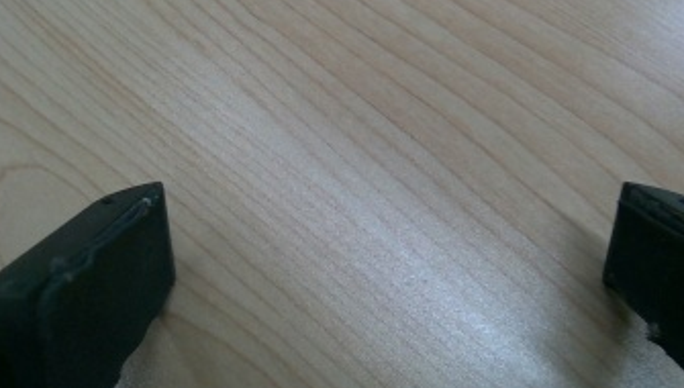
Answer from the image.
Quick sanity check: the point at 152,43 more than 11 in out from the camera?
Answer: no
Give the depth of the point at 417,50 relative to the camera.
Answer: 5 in
Give me the depth of the point at 546,293.
Answer: 4 in
How far is the point at 278,43 from me, looking through this camera?
Answer: 5 in
Which object lies further away from the lens, the point at 476,309 or the point at 172,97?
Answer: the point at 172,97
Estimate the distance that separates the point at 546,293 and the point at 278,43.
Answer: 4 in
Straight-line distance, the point at 417,50 to the point at 476,309?
Answer: 3 in
